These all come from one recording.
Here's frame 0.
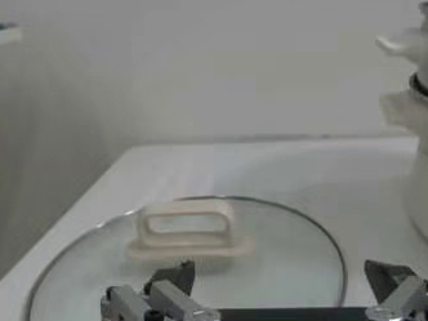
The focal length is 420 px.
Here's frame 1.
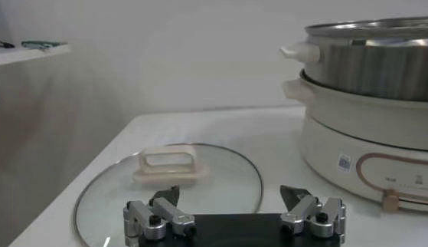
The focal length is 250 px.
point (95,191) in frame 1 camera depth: 15.8 inches
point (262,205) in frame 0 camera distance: 19.3 inches
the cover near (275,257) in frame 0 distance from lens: 15.9 inches
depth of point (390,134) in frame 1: 11.0 inches
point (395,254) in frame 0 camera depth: 15.2 inches
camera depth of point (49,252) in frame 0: 18.2 inches
